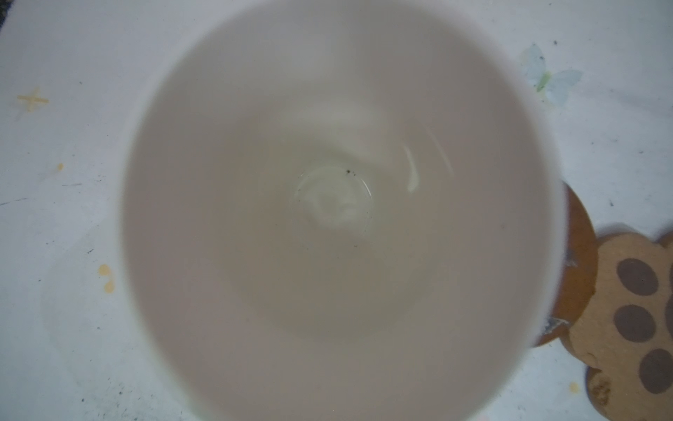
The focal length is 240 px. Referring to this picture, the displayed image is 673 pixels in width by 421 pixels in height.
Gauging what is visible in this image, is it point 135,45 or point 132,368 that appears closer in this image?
point 132,368

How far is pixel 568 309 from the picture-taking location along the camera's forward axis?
138 millimetres

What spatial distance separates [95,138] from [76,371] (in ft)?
0.47

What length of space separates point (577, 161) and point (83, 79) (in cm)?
35.4

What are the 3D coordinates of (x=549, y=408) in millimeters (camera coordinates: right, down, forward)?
(133, 115, 142)

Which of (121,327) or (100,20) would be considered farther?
(100,20)

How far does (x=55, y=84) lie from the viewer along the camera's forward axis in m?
0.17

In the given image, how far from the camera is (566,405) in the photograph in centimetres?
14.2

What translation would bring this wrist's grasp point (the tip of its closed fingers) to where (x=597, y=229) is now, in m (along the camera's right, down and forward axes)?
(0.176, -0.034, 0.060)

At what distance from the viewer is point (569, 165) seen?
0.523 ft

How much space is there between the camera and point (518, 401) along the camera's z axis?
0.14 m

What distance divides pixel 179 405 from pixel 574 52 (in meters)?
0.35

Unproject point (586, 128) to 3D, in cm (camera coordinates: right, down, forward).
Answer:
(17.8, -4.8, 16.2)

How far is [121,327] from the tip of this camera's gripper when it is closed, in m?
0.15

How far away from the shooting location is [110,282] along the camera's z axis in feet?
0.51

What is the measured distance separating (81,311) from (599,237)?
0.34 meters

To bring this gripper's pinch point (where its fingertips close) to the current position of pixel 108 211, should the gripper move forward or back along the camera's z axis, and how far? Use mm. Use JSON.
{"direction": "forward", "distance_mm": 67}

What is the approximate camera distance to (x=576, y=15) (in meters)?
0.17

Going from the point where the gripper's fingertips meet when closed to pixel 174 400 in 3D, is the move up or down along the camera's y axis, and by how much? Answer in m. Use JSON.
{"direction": "down", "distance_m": 0.064}

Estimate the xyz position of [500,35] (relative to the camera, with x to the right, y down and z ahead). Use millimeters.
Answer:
(126, -114, 172)

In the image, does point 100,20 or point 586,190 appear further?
point 100,20

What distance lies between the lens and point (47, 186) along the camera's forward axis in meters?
0.16

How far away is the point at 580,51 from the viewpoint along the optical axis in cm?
16.9

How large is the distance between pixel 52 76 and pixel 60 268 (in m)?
0.13

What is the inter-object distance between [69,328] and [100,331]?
21 mm
